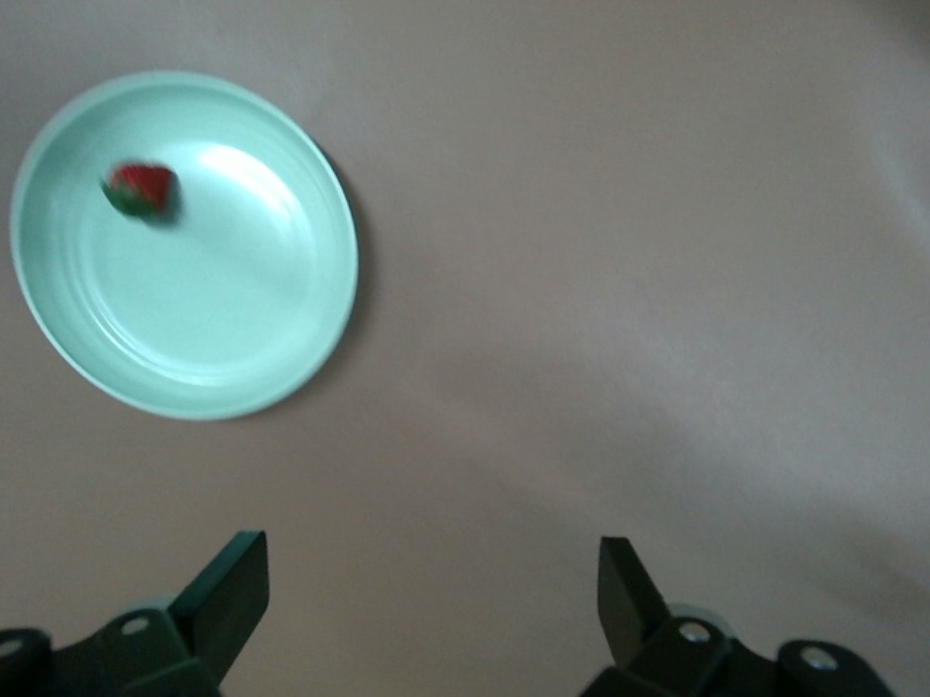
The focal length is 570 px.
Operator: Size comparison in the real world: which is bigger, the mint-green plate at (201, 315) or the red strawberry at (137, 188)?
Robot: the mint-green plate
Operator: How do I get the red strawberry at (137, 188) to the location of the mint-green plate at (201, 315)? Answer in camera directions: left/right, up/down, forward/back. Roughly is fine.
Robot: right 2 cm / down 7 cm / forward 4 cm
